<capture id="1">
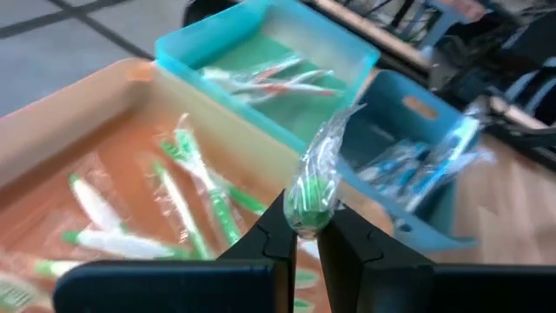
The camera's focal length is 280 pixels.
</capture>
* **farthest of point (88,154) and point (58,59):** point (58,59)
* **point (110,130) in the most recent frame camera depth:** 25 cm
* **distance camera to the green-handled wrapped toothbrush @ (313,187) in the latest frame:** 8 cm
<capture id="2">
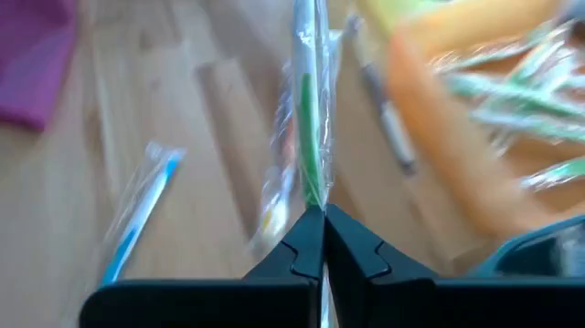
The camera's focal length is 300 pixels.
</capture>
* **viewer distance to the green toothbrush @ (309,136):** 11 cm
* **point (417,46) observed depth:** 27 cm
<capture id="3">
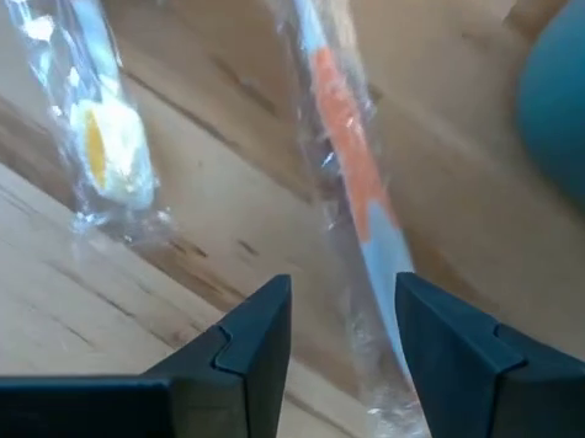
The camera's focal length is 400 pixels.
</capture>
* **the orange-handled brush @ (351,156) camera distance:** 13 cm
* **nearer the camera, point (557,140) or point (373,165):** point (557,140)
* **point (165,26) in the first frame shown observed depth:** 184 cm
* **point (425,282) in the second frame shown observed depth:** 4 cm
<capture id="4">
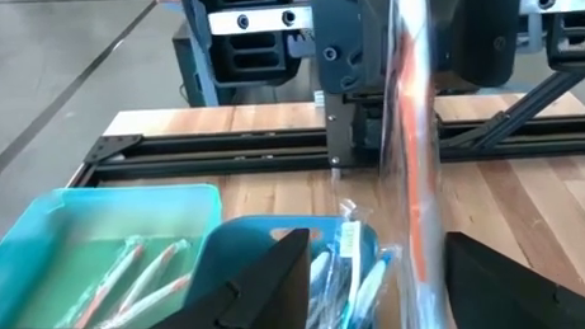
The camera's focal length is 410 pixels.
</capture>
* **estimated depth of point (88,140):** 239 cm
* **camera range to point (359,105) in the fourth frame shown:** 53 cm
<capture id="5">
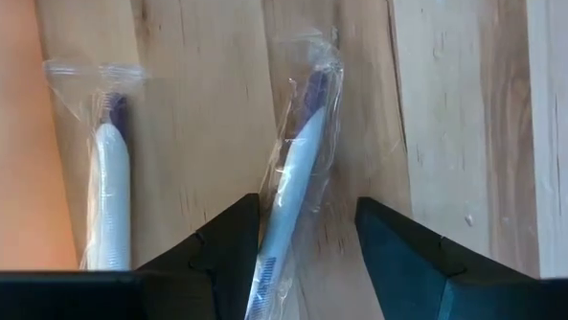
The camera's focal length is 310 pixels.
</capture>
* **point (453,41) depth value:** 10 cm
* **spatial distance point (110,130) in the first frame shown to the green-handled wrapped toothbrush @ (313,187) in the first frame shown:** 23 cm
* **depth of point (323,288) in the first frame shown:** 23 cm
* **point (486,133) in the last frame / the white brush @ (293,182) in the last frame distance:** 7 cm
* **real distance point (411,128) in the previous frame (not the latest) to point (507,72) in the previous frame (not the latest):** 8 cm
